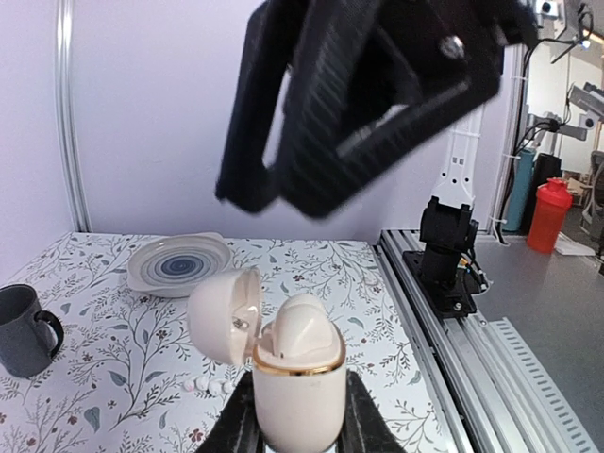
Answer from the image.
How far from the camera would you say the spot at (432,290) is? I'd estimate 18.5 in.
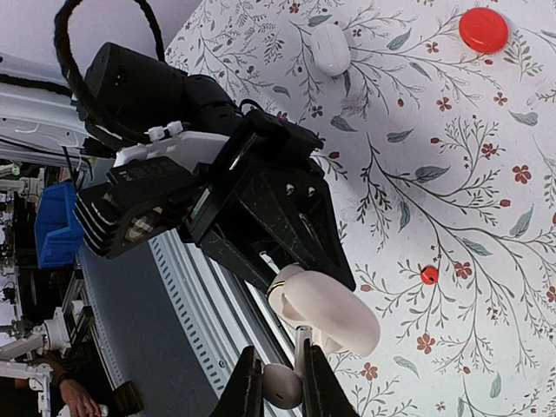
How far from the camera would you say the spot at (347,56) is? I'd estimate 10.8 in.
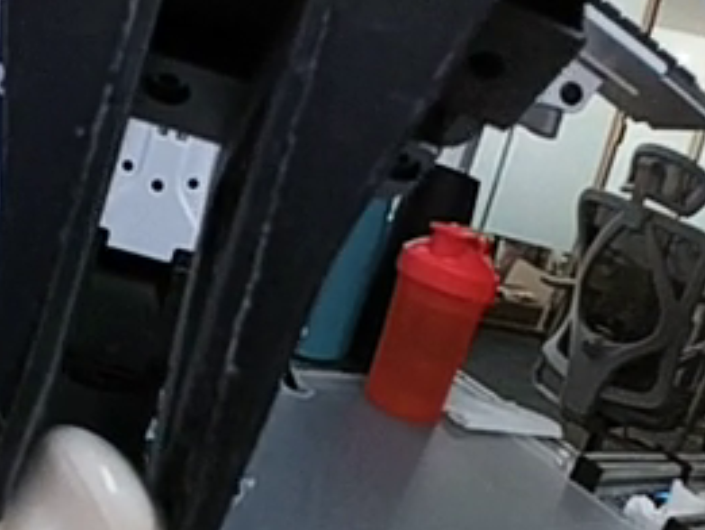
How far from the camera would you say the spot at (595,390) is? I'd estimate 107.3 in.
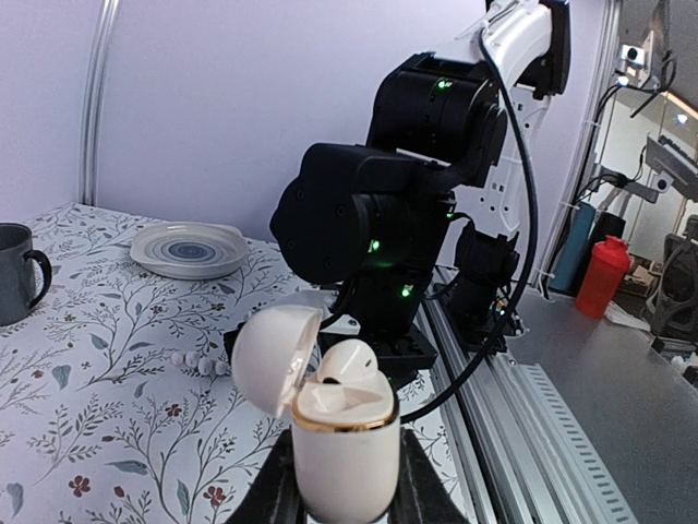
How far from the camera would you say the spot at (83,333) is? I'd estimate 12.4 in.
